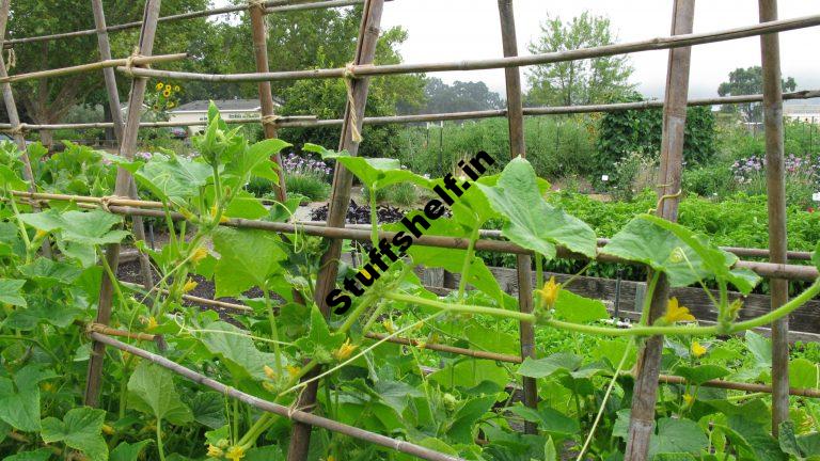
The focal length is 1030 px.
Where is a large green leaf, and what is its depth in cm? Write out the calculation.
Location: (535, 215)
Edge pixels: (498, 181), (593, 256)
Size in pixels = √((593 - 498)² + (256 - 181)²) = 121 px
Real size ≈ 17.4 cm
Depth = focal length · real size / size in pixels = 1030 · 17.4 / 121 = 148.1 cm
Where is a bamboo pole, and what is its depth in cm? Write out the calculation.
Location: (429, 242)
Edge pixels: (13, 191), (814, 274)
Size in pixels = √((814 - 13)² + (274 - 191)²) = 805 px
Real size ≈ 118.6 cm
Depth = focal length · real size / size in pixels = 1030 · 118.6 / 805 = 151.7 cm
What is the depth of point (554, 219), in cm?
149.5
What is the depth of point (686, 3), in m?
1.504
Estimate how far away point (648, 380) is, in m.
1.498
